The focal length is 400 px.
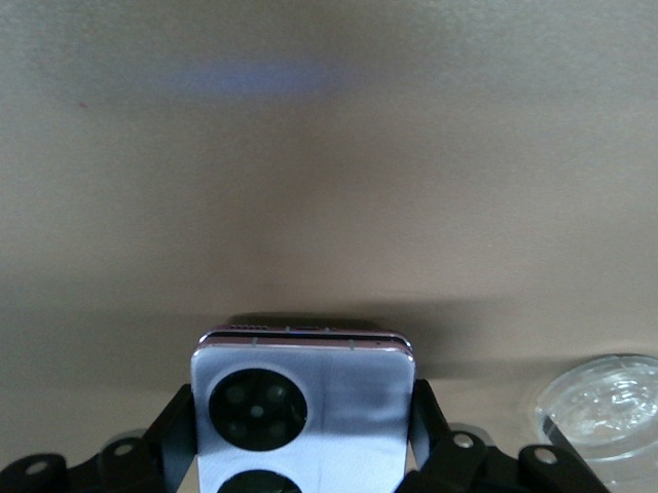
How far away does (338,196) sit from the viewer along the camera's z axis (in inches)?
4.64

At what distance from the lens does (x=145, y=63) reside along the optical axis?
99mm

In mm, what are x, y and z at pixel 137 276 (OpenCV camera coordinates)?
(-65, 10, 133)

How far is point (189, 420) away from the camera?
13.6 centimetres

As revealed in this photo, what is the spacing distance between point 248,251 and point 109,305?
5.6 cm

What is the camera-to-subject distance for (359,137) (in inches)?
4.28

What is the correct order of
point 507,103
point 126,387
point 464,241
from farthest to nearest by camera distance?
point 126,387 > point 464,241 > point 507,103

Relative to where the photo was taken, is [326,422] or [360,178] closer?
[360,178]

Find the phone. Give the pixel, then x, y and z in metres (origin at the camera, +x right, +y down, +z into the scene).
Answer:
[303, 412], at (-0.009, 0.056, 0.135)

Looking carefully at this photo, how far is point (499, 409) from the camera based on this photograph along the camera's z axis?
168mm

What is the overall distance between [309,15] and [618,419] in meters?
0.189

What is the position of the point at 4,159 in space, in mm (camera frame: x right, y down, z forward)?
(-93, -25, 112)

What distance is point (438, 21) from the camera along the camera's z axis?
9.4 cm

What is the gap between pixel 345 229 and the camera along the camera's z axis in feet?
0.406

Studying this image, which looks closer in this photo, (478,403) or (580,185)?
(580,185)

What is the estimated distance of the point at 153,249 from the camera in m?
0.127

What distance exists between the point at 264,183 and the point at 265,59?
33 mm

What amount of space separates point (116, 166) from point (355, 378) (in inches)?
3.87
